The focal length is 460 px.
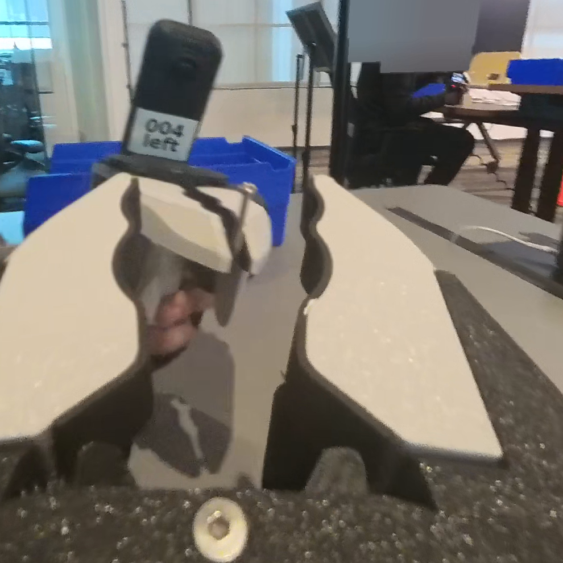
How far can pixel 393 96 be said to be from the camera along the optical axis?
234.6cm

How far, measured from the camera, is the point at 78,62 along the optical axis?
13.201ft

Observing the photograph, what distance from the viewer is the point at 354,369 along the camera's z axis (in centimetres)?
7.6

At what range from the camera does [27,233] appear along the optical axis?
1.407ft

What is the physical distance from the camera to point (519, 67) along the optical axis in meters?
1.983

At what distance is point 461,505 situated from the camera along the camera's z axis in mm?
64

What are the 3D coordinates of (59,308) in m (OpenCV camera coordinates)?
(-0.040, 0.004, 0.078)

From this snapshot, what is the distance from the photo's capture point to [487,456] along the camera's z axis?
0.227ft

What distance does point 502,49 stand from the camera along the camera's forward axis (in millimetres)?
4412

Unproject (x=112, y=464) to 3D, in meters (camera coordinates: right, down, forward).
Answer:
(-0.022, 0.022, 0.060)

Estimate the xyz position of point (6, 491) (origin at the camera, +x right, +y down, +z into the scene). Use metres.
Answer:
(-0.034, 0.025, 0.056)

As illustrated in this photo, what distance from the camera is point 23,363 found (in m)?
0.069
